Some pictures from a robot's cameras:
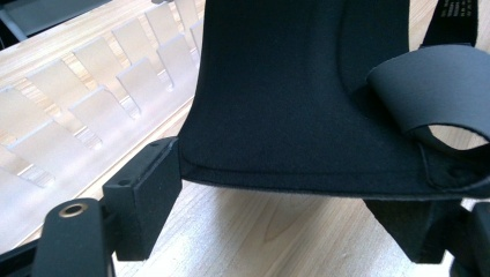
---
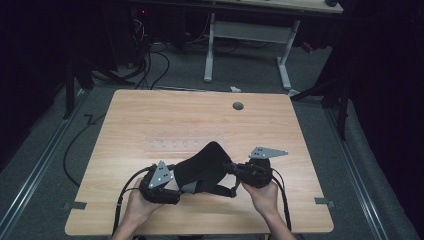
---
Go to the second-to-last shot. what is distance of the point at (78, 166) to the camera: Somewhere near 18.5cm.
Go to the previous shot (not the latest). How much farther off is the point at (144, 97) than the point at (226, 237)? Close to 3.8cm.
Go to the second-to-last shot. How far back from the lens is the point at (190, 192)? 19.3cm, roughly.
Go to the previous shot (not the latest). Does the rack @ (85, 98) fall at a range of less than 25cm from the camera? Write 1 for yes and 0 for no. 1
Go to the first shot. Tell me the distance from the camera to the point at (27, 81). Its depth is about 19.3cm.
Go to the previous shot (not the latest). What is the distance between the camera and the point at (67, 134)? It's roughly 16.9cm from the lens.
